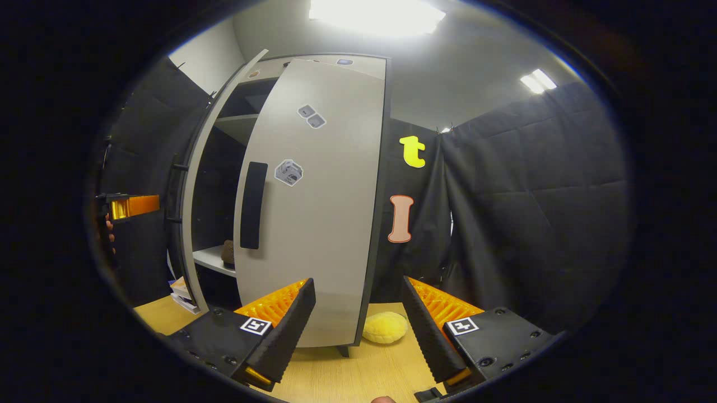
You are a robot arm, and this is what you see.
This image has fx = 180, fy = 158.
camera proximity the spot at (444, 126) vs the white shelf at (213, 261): white shelf at (213, 261)
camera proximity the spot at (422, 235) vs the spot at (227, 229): spot at (227, 229)
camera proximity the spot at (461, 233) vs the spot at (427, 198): spot at (461, 233)
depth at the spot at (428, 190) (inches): 47.1
